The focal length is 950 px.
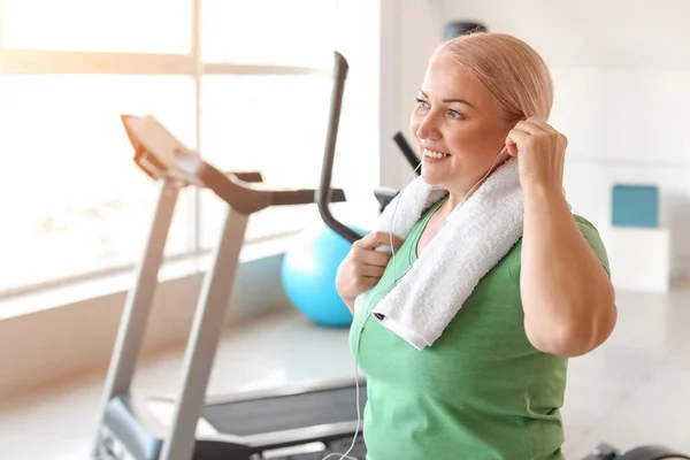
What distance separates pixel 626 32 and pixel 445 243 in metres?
4.39

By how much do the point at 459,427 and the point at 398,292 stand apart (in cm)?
24

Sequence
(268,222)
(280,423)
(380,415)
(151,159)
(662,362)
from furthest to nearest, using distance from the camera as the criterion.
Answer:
(268,222)
(662,362)
(280,423)
(151,159)
(380,415)

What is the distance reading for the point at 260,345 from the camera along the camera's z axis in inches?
171

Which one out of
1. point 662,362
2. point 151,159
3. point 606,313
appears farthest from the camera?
point 662,362

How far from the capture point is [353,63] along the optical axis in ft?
18.2

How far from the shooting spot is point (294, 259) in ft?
14.8

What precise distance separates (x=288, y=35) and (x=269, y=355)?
1962 millimetres

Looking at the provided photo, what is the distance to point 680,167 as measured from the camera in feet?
18.5

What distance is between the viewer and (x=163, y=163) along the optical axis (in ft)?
7.99

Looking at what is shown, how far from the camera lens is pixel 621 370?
3994 mm

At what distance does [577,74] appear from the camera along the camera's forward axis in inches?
226

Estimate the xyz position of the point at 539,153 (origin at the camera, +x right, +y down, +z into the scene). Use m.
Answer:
(0.29, -0.11, 1.39)

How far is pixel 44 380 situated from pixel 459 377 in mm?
2625

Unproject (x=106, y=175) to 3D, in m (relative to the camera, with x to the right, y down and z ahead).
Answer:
(-1.04, -0.24, 4.14)

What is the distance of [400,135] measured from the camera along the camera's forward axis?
9.30ft

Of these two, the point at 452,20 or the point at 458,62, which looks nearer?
the point at 458,62

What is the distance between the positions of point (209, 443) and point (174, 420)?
0.38 m

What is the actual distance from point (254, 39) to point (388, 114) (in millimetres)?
970

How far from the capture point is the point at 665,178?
5703 mm

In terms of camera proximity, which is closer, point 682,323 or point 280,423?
point 280,423

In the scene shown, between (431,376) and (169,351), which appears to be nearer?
(431,376)

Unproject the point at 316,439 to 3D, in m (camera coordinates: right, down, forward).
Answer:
(-0.09, 0.65, 2.92)
